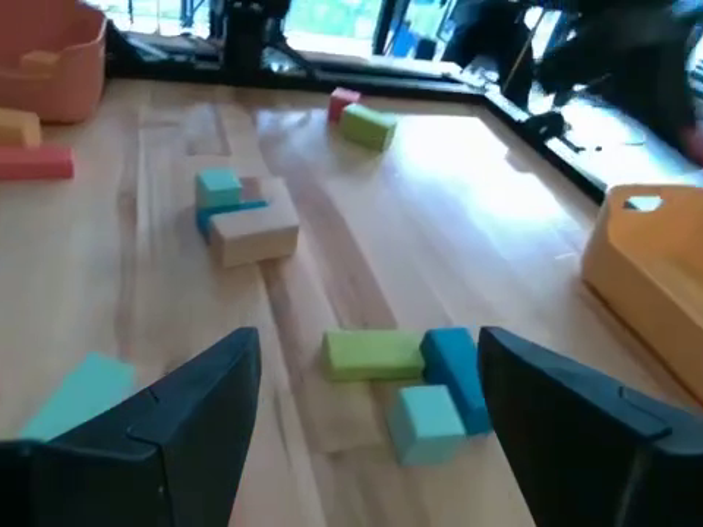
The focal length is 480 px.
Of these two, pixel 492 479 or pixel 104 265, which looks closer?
pixel 492 479

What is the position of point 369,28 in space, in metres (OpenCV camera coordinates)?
(0.109, -1.453, 2.956)

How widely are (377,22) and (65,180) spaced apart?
2518 mm

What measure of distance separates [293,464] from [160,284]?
155 mm

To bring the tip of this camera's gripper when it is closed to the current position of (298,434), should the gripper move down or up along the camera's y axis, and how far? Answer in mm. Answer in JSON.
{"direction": "down", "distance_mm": 75}

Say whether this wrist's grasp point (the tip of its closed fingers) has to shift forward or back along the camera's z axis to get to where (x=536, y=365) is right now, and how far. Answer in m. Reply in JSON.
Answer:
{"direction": "back", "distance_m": 0.025}

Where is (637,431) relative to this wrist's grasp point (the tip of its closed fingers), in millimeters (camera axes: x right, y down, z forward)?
(31, 3, -47)

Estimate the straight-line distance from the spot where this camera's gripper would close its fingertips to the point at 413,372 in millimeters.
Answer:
202

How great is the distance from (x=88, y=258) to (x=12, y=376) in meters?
0.10

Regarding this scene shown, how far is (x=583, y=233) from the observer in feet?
1.67

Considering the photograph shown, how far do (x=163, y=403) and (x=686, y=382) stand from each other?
1.298 ft

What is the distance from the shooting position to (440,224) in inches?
18.08

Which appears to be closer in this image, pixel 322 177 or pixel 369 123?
pixel 322 177

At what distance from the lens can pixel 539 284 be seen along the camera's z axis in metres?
0.42

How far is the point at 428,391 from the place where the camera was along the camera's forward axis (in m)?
0.27

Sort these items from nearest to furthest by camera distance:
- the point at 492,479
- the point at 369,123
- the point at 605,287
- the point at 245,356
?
the point at 245,356
the point at 492,479
the point at 605,287
the point at 369,123

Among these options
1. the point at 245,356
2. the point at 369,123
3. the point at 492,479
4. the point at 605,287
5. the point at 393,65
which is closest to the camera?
the point at 245,356

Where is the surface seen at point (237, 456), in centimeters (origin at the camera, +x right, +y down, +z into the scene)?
(-2.1, 3.6, 8.9)

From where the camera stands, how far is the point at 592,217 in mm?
540

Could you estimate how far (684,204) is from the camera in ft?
1.44

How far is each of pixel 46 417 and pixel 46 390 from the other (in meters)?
0.03

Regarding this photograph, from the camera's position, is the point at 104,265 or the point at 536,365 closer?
the point at 536,365

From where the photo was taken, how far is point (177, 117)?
51.0 centimetres

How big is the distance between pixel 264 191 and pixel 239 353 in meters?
0.36

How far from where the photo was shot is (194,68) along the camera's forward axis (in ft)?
1.90

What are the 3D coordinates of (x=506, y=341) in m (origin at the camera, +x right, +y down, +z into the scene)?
(0.030, 0.016, 0.096)

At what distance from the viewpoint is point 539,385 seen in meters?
0.08
